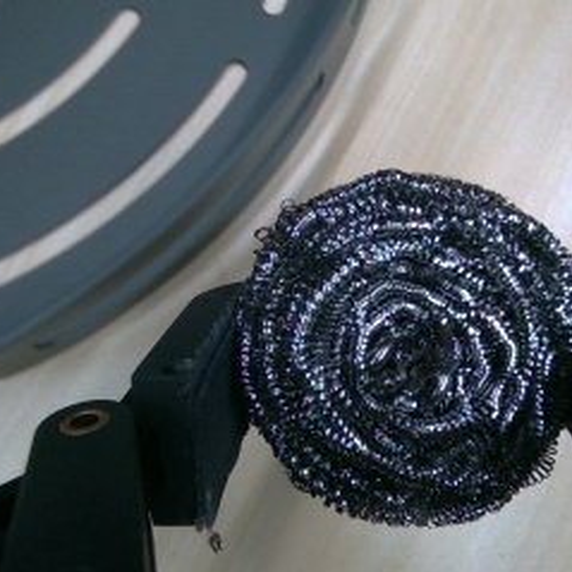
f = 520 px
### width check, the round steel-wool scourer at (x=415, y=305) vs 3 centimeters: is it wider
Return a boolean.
true

